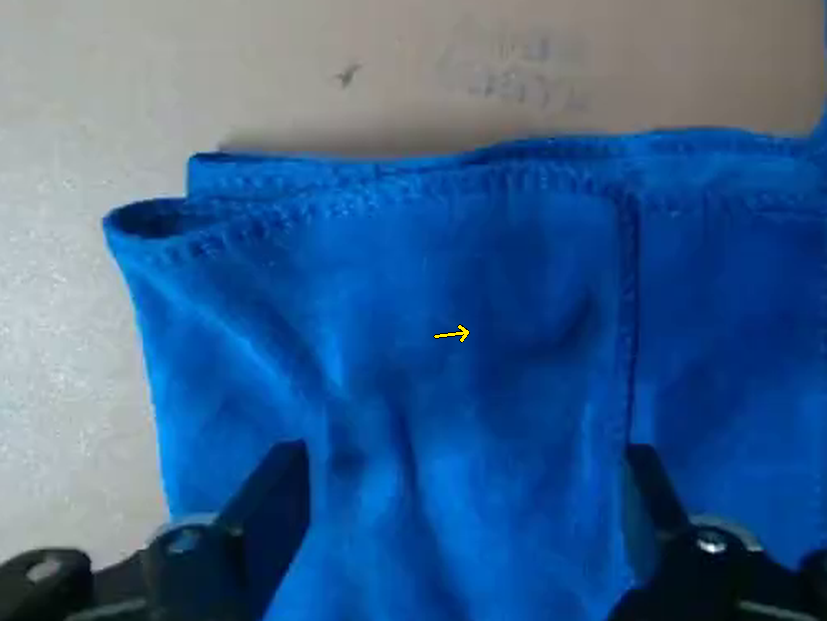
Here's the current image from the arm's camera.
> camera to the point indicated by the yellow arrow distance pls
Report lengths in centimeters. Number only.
14.6
